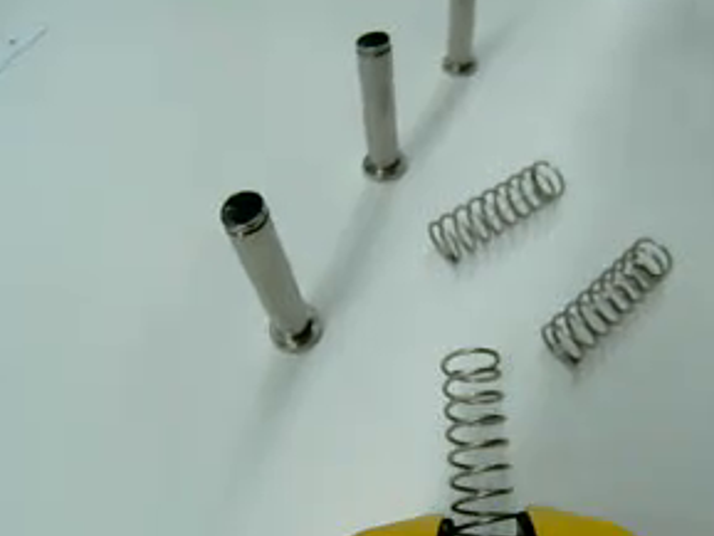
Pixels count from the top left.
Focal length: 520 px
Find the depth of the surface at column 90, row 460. about 15.5 cm
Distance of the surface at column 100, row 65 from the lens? about 30.5 cm
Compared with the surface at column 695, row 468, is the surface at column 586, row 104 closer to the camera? no
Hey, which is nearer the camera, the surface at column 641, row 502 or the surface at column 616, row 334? the surface at column 641, row 502
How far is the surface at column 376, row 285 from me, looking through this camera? about 17.9 cm
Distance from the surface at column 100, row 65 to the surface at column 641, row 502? about 37.5 cm
